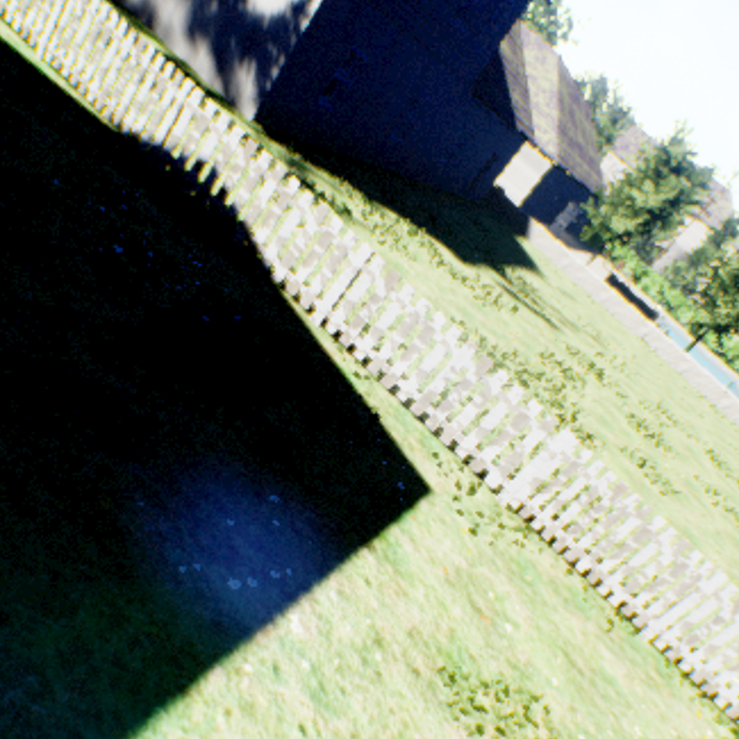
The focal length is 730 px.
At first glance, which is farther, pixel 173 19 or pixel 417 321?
pixel 173 19

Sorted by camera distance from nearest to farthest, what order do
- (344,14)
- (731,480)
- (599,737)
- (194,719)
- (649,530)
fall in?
(194,719) → (599,737) → (649,530) → (344,14) → (731,480)

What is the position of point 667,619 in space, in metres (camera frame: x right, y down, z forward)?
(3.70, 3.14, 8.75)

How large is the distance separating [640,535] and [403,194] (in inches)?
659

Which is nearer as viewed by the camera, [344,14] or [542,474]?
[542,474]

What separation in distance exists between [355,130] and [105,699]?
19.8m

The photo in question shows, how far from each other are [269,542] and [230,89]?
14.4 meters

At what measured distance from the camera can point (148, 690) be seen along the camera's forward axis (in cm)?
405

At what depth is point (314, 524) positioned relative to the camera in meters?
6.43

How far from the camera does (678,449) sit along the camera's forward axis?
66.4ft

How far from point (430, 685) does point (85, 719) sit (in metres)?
2.91

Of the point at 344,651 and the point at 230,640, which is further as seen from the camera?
the point at 344,651

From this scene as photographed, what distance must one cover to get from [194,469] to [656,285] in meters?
64.7

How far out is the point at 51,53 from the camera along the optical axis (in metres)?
11.5

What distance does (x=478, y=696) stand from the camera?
591 centimetres

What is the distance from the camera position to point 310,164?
18.2 meters

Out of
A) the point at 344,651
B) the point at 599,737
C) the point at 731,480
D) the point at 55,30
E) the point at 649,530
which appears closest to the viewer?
the point at 344,651

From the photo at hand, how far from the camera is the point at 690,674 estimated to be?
8.97m

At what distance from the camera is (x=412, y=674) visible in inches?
221

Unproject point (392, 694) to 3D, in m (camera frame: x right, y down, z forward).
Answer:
(0.17, 2.49, 5.28)

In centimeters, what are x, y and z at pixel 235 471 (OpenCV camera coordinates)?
(-118, 93, 631)

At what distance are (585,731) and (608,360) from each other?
19099 millimetres

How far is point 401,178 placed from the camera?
25916 millimetres
